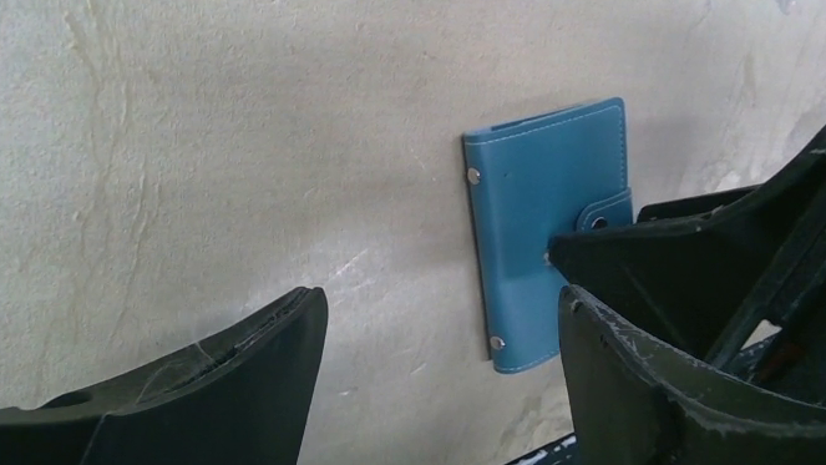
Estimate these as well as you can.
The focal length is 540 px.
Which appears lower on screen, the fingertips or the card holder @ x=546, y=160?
the fingertips
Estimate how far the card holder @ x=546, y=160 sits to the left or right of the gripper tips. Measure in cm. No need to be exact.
4 right
